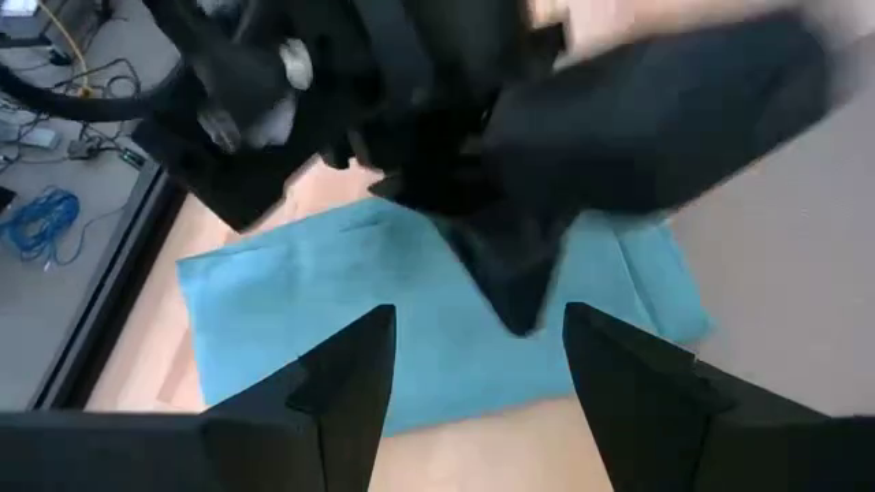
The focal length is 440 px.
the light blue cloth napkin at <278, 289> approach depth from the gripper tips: 5.4 inches
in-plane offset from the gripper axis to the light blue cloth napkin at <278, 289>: 4.2 inches to the left and 2.1 inches down
